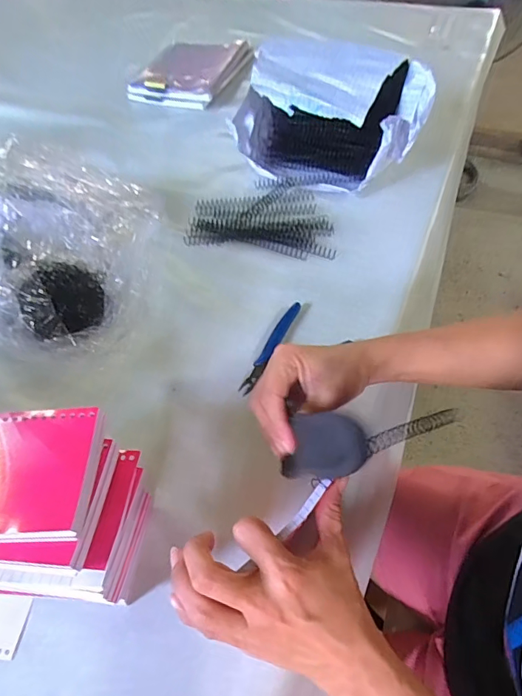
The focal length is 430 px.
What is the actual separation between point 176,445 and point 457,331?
272mm

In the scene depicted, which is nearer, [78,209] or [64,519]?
[64,519]

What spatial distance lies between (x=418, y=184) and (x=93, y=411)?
1.735 feet

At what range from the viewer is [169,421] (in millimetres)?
417

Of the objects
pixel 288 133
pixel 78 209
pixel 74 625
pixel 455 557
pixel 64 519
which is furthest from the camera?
pixel 288 133

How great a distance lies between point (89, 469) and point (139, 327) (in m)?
0.22

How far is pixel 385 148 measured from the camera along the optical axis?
1.838 feet

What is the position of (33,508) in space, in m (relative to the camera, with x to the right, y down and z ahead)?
(-0.131, 0.095, 0.244)

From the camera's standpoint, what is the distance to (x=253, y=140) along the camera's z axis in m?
0.66

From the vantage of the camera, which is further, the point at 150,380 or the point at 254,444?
the point at 150,380

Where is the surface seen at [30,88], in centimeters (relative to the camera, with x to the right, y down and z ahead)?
(-47.9, -52.7, 101.1)

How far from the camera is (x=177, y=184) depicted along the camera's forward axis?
0.66 metres

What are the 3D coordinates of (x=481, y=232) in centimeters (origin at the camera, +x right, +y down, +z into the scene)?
(86.0, -42.5, 171.7)

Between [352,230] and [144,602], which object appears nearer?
[144,602]

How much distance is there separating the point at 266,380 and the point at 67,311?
0.875 feet

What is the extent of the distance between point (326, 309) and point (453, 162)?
0.32 meters

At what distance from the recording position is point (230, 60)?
2.884ft

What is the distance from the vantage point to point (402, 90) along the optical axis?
1.853ft

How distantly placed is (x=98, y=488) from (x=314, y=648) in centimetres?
16.5

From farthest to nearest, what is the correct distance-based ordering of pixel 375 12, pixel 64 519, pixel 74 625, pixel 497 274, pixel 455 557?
pixel 497 274 > pixel 375 12 > pixel 455 557 > pixel 74 625 > pixel 64 519

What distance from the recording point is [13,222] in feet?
1.65

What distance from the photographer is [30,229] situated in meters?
0.50

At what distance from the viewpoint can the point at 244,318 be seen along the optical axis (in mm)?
501
